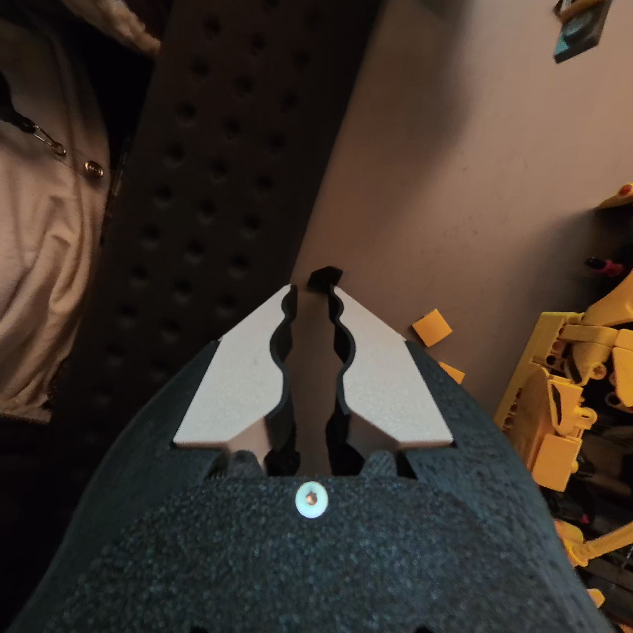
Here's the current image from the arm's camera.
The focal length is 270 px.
**Question:** How far from the camera would you say the black perforated strip at pixel (222, 171) is, in millimeters?
**Answer:** Depth: 137 mm.

**Question:** Compare the depth of the car at pixel (565, 394) and the yellow tile at pixel (432, 327). Which is farther?
**Answer:** The yellow tile is farther.

**Question:** What's the depth to pixel (33, 20), in millimeters?
**Answer:** 154 mm, roughly.

